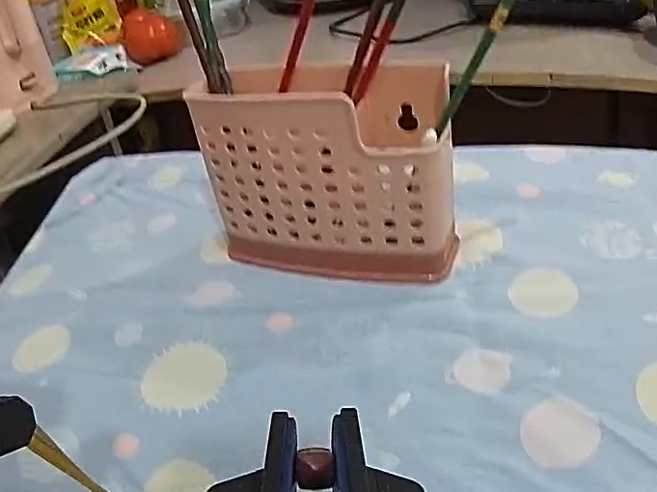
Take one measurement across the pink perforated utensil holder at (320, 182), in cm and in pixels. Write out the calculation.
Real span: about 16.0 cm
Edges: (321, 64), (321, 274)
Span in the image = 274 - 64 = 210 px
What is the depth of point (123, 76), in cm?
78.9
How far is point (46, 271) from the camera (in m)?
0.536
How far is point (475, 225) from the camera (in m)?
0.478
